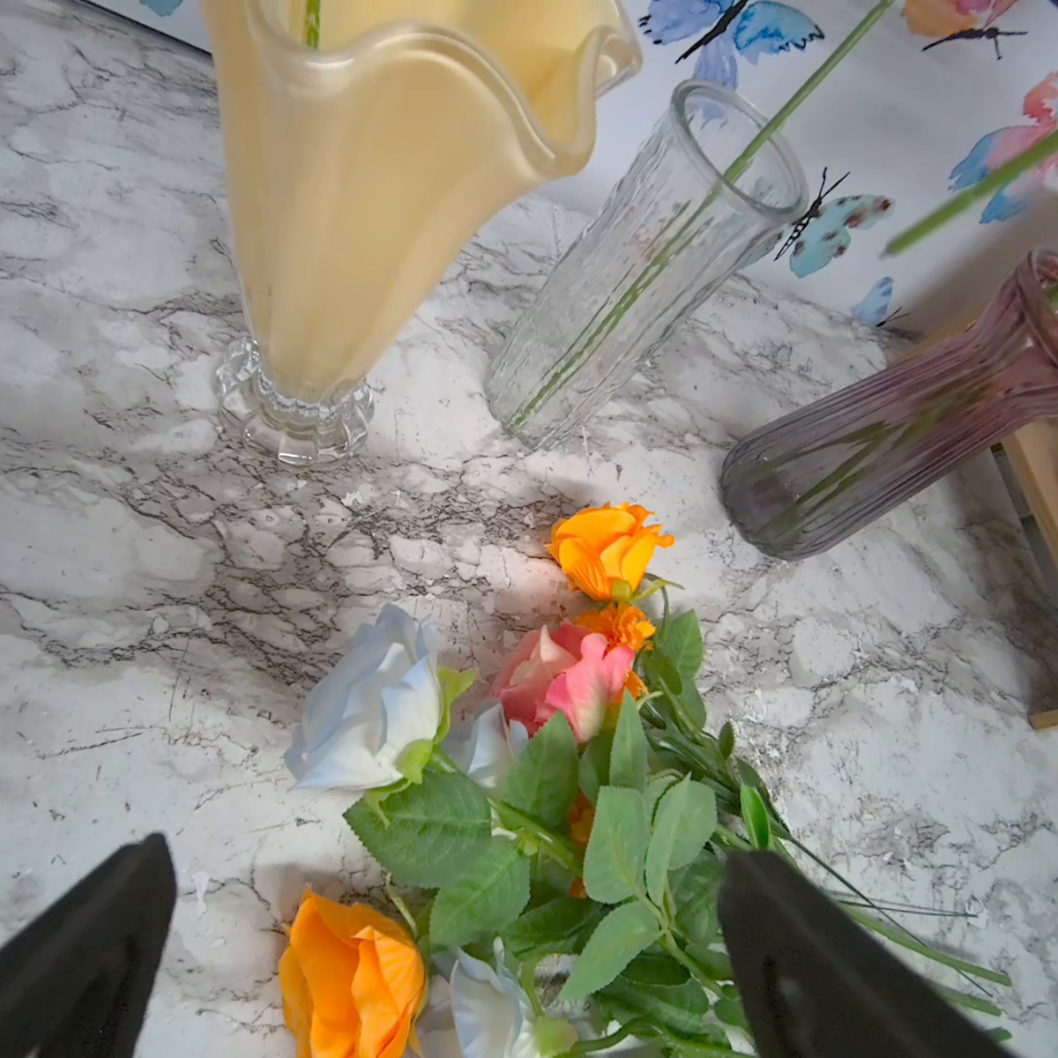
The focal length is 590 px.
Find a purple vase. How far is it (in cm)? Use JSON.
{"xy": [851, 453], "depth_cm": 38.4}
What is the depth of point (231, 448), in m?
0.324
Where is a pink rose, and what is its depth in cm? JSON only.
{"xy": [562, 674], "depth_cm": 27.8}
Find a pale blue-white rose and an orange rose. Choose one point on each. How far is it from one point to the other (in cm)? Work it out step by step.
Pale blue-white rose: at (375, 707), depth ~ 20.6 cm
Orange rose: at (351, 967), depth ~ 22.9 cm
Difference across the image ~ 10.0 cm
Depth difference = 22.9 - 20.6 = 2.3 cm
Straight-line distance = sqrt(difference across the image**2 + depth difference**2) = sqrt(10.0**2 + 2.3**2) = 10.3 cm
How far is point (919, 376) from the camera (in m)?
0.351
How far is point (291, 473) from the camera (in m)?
0.332
